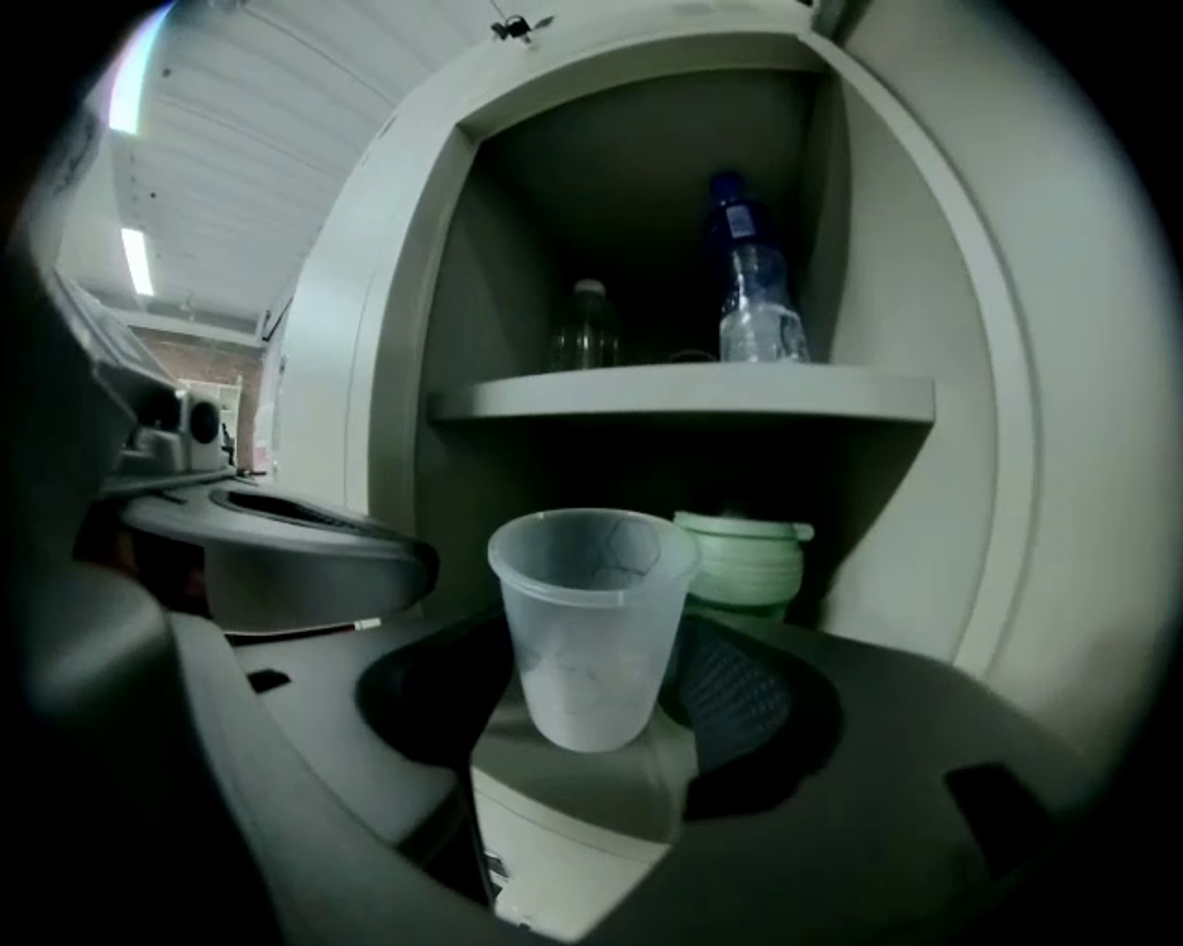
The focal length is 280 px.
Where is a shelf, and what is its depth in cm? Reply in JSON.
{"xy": [684, 396], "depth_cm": 11.7}
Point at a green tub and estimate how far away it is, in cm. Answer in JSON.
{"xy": [747, 562], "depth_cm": 12.5}
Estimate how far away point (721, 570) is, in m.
0.129
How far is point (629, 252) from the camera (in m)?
0.301
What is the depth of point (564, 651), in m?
0.062
